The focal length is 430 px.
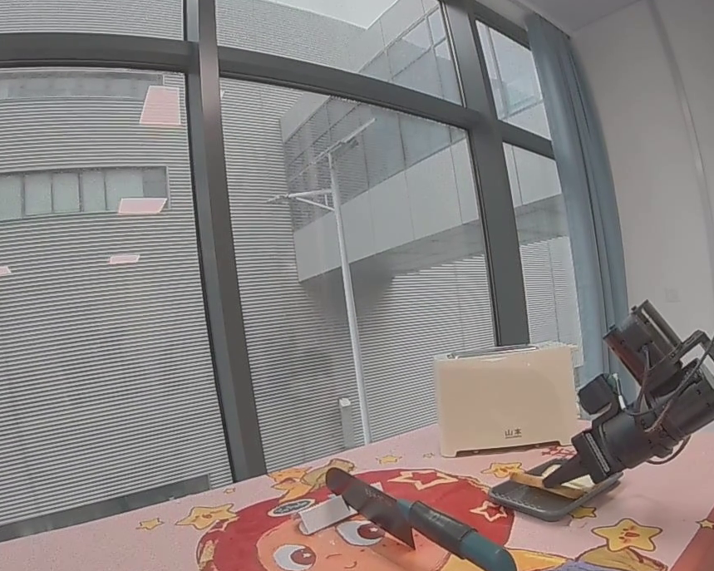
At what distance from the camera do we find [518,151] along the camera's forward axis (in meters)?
2.385

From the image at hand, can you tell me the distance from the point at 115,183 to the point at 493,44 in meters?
2.275

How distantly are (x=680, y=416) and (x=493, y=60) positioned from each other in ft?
8.605

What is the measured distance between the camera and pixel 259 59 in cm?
155.2

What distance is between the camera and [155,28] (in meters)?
1.426

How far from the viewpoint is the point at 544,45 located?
8.210 feet

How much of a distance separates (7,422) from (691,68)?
3.552 metres

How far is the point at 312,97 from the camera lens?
171.4 centimetres

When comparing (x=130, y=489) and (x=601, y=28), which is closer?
(x=130, y=489)

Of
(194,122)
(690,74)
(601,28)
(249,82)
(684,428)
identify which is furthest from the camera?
(601,28)

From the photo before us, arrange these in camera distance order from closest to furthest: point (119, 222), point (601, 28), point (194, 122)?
1. point (119, 222)
2. point (194, 122)
3. point (601, 28)

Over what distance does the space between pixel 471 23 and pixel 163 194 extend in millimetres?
1904

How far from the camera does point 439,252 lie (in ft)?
6.453

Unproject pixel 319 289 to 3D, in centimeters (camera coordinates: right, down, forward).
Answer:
(-13.4, 1.4, 158.2)

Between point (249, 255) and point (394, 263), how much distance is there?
621mm

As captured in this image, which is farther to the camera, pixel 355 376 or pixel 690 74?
pixel 690 74

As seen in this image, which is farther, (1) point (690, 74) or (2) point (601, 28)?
(2) point (601, 28)

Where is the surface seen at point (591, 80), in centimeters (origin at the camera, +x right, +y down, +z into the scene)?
(151.4, -140.9, 261.8)

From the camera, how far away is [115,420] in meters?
1.159

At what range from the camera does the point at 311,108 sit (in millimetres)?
1705

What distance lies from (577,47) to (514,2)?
0.584m

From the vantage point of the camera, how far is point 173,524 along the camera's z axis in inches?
19.37

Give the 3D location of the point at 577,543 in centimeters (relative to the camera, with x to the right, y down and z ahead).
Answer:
(21.4, 23.7, 33.8)
